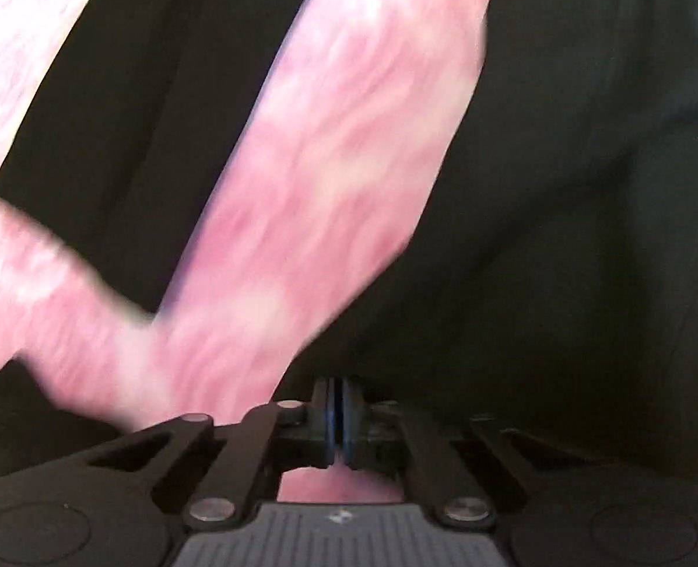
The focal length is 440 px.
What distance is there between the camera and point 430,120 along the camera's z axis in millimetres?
172

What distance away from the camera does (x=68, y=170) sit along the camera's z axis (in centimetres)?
21.6

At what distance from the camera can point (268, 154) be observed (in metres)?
0.190

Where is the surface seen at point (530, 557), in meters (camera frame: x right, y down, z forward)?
(0.025, 0.037, 0.047)

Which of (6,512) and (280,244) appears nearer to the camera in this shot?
(6,512)

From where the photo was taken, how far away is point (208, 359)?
190 mm

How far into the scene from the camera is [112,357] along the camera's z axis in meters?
0.204

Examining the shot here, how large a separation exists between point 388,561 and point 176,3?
278mm

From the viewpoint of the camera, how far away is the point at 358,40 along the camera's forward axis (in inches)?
7.16

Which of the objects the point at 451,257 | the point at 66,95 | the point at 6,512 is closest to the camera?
the point at 6,512

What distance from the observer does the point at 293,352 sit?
0.180 meters

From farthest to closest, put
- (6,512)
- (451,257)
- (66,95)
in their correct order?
(66,95) → (451,257) → (6,512)

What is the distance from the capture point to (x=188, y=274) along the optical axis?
0.195 metres

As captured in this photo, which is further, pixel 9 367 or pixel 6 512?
pixel 9 367

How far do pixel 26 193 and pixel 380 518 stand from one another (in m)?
0.292

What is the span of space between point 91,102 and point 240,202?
0.427ft

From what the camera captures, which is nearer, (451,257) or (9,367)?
(451,257)

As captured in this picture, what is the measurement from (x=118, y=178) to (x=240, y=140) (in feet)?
0.251

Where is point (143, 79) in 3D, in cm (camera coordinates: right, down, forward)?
(-11.6, -11.6, 20.7)

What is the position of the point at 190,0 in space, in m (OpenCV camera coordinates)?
(-0.092, -0.167, 0.204)

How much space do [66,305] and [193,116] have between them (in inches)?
5.11

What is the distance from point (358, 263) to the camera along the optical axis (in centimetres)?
17.7

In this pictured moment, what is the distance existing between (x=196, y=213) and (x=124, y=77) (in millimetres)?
105
